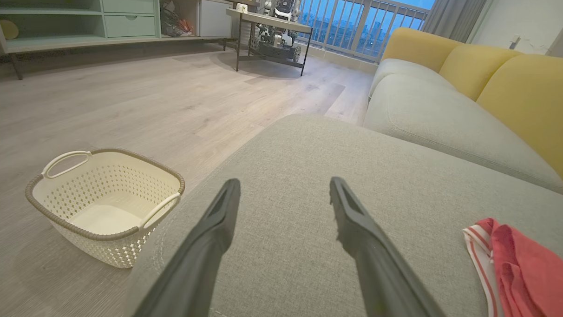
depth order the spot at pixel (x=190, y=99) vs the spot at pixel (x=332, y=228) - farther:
The spot at pixel (x=190, y=99)
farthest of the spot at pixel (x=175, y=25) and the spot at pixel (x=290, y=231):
The spot at pixel (x=175, y=25)
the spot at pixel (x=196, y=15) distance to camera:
1.8m
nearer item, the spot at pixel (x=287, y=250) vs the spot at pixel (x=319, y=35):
The spot at pixel (x=287, y=250)
